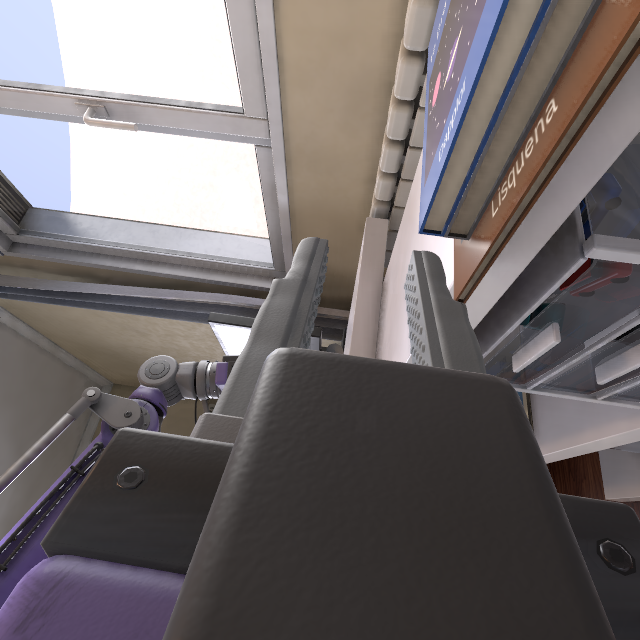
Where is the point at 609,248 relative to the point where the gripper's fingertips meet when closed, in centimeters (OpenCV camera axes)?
(16.2, -2.2, 9.0)

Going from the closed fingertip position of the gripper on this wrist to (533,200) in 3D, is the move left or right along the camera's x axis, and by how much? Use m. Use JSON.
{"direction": "right", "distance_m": 0.072}

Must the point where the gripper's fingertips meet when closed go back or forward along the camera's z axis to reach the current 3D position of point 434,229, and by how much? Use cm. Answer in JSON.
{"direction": "forward", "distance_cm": 7.7}

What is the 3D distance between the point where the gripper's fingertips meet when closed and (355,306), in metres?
0.646

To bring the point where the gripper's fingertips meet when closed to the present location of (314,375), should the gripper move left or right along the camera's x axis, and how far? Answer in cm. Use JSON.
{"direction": "left", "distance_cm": 2.0}

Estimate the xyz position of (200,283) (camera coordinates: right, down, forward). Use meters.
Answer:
(-0.459, -0.140, 1.571)

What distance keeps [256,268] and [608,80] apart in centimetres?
140.2

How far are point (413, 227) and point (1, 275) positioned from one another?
1.756m

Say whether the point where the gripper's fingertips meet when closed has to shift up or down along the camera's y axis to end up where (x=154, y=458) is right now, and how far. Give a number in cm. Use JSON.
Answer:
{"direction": "down", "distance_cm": 4.4}

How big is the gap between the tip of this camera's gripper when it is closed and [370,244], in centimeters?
72.9

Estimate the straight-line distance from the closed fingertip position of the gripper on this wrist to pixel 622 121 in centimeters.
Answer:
12.3

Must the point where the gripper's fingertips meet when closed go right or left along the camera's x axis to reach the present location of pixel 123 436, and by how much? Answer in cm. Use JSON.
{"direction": "left", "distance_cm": 5.0}

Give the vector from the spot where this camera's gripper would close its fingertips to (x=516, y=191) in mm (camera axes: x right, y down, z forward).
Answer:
(67, -34, 14)

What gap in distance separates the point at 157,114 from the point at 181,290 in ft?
2.454

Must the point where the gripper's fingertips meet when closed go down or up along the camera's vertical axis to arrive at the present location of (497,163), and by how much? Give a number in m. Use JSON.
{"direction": "up", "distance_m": 0.052}

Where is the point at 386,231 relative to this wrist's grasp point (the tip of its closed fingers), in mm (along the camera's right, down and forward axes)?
(126, -170, 726)

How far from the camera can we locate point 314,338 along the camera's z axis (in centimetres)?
125.4

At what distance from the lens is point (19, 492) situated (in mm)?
2516

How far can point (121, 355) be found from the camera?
8.467 feet

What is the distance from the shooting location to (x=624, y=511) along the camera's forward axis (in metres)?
0.060
